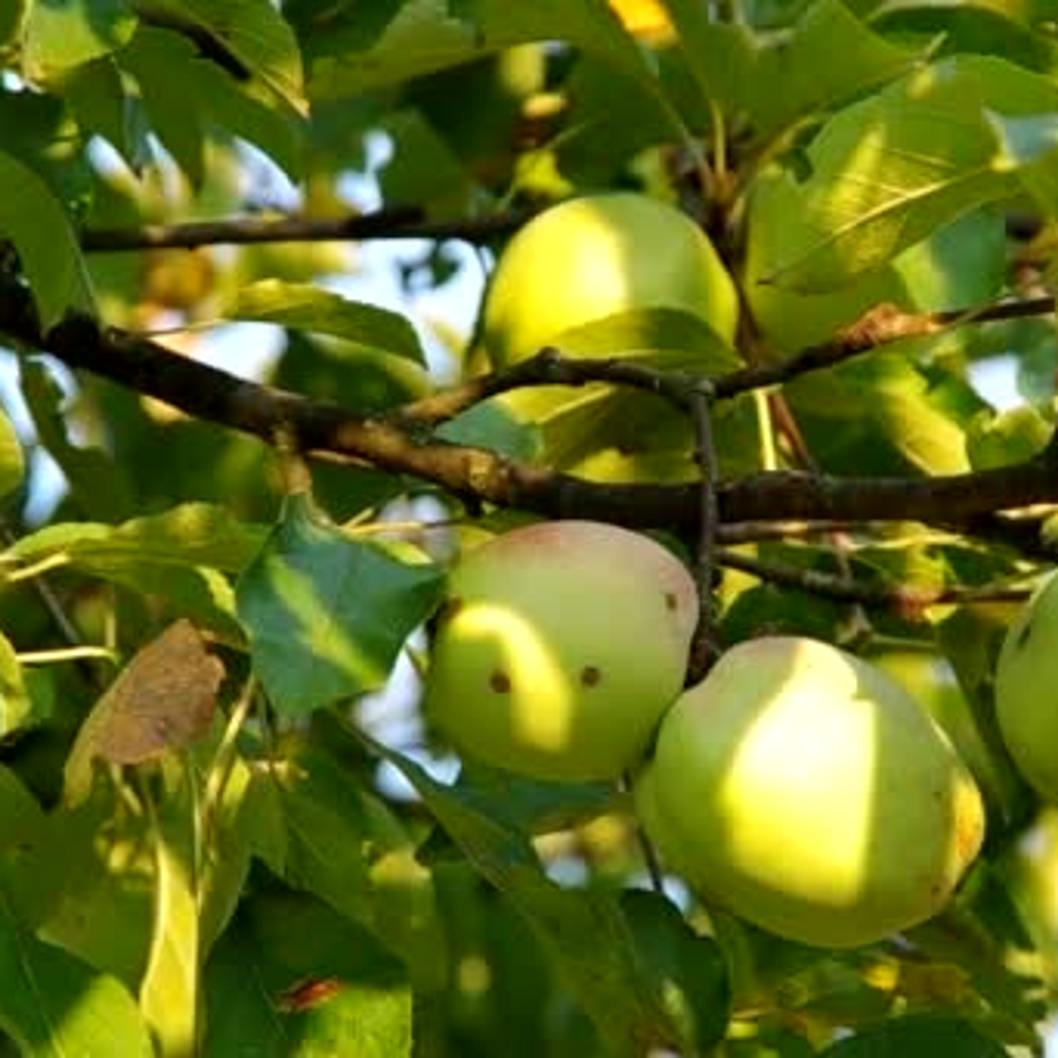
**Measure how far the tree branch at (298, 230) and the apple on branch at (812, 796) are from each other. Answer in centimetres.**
Roughly 38.8cm in a straight line.

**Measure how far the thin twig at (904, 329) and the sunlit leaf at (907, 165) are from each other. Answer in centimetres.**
Roughly 4.8cm in a straight line.

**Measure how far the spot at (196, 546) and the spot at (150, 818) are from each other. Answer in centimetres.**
Roughly 14.5cm in a straight line.

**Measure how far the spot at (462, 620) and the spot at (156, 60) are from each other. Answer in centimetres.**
Roughly 21.0cm in a straight line.

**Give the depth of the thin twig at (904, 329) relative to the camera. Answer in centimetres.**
It's 101.7cm away.

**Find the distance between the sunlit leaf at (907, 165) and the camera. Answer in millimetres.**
It's roughly 980mm from the lens.

